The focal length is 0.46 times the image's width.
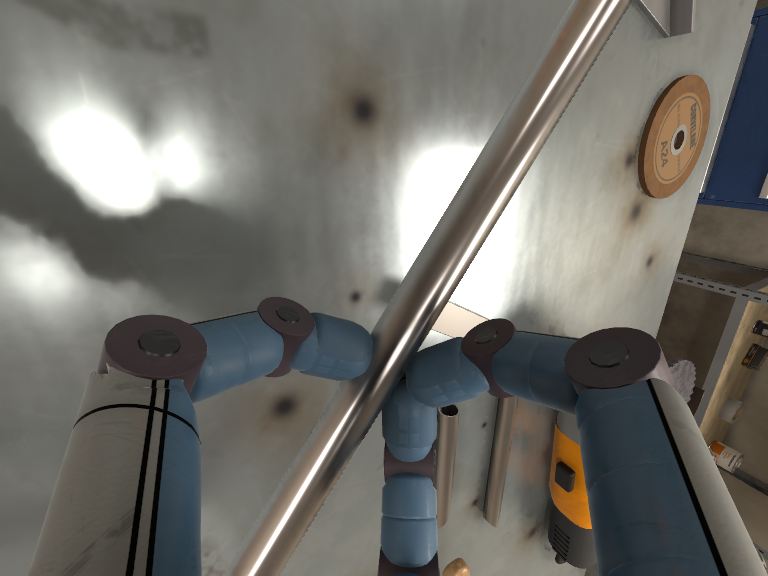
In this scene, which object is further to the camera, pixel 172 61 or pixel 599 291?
pixel 599 291

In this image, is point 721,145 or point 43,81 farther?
point 721,145

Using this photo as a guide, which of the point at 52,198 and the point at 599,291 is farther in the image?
the point at 599,291

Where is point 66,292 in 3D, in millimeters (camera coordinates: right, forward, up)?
(-125, 147, -2)

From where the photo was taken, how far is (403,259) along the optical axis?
22.4 centimetres

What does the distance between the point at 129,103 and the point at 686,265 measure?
8.438 ft

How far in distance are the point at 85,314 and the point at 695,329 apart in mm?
2643

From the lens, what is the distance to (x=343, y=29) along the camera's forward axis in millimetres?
167

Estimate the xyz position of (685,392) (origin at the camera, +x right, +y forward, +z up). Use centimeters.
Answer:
(25.2, 31.1, -8.7)

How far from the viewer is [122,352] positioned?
0.221 ft

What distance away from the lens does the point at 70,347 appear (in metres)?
0.153

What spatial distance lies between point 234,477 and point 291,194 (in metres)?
0.162

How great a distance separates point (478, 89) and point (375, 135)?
72 mm

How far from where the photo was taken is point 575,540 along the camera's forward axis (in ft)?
1.314

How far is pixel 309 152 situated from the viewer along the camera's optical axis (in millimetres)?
177

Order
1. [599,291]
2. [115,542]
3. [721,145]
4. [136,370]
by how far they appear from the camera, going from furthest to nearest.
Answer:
[721,145], [599,291], [136,370], [115,542]

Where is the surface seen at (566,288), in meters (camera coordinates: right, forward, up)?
(0.157, 0.319, 0.000)

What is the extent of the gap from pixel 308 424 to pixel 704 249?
2.451m

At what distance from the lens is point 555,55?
11.1cm

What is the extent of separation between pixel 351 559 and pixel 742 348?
2111 mm

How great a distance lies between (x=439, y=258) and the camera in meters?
0.112

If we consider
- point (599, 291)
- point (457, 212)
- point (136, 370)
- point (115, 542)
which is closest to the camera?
point (115, 542)

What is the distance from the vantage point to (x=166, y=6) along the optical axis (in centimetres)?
13.5
